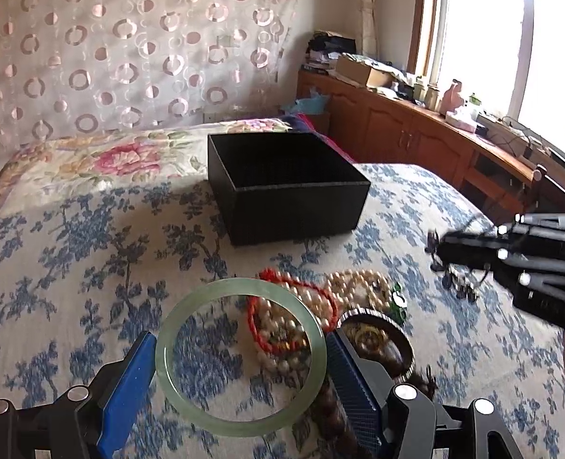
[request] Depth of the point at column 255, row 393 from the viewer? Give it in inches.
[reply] 6.0 in
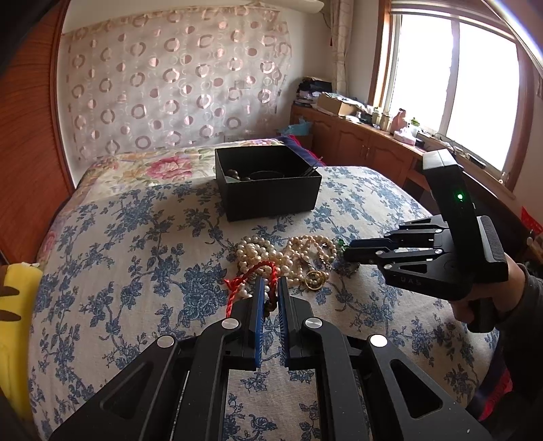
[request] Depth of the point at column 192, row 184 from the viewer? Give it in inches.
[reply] 13.1 in
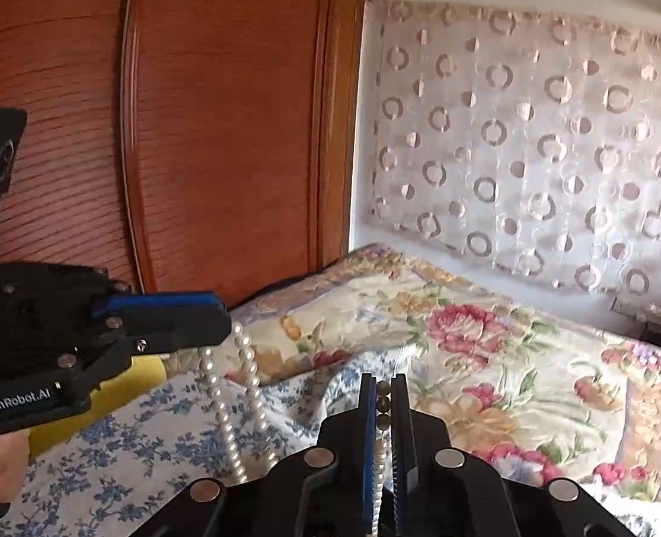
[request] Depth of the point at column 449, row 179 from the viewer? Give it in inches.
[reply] 78.1 in
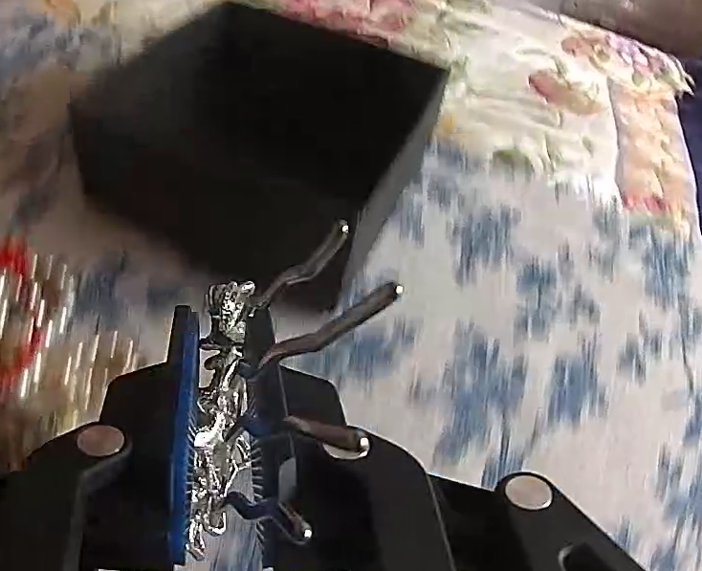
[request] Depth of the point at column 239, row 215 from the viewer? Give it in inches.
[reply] 8.2 in
